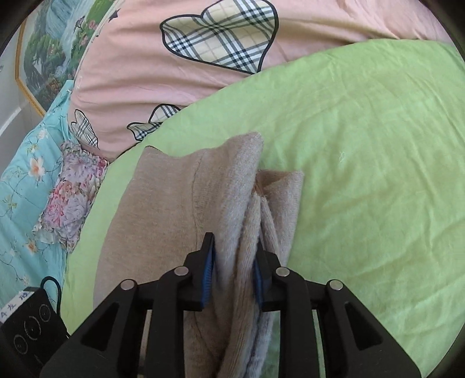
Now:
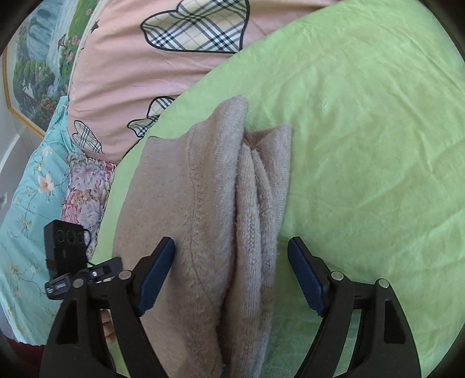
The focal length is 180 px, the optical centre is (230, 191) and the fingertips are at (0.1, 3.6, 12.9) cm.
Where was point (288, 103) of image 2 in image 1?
[302, 145]
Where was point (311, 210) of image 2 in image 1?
[311, 269]
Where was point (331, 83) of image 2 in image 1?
[351, 134]
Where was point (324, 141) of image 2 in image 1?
[335, 199]
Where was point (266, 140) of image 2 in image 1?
[276, 188]
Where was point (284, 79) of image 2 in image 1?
[303, 117]
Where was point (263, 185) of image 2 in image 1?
[271, 243]
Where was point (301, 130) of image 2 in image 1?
[313, 181]
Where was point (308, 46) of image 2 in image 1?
[331, 84]
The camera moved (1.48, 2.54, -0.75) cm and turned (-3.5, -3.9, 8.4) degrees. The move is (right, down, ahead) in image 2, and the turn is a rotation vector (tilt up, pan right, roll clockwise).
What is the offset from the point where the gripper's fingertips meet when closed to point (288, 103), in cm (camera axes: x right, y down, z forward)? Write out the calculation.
In image 1: (302, 145)
Lens distortion: too large to triangulate
Depth by eye ≈ 15.8 cm
Right of the camera ≈ 5.8 cm
Down from the camera ≈ -8.9 cm
From the fingertips = (right, down, depth) − fingertips = (5.8, -8.9, 15.8) − (0.1, 3.6, 12.9) = (5.7, -12.5, 2.9) cm
Between the fingers? no
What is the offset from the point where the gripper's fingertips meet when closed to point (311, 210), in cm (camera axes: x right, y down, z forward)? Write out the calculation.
In image 1: (311, 269)
Lens distortion: too large to triangulate
Depth by eye ≈ 10.9 cm
Right of the camera ≈ 5.3 cm
Down from the camera ≈ 1.2 cm
From the fingertips = (right, down, depth) − fingertips = (5.3, 1.2, 10.9) − (0.1, 3.6, 12.9) = (5.2, -2.4, -2.0) cm
Between the fingers? no
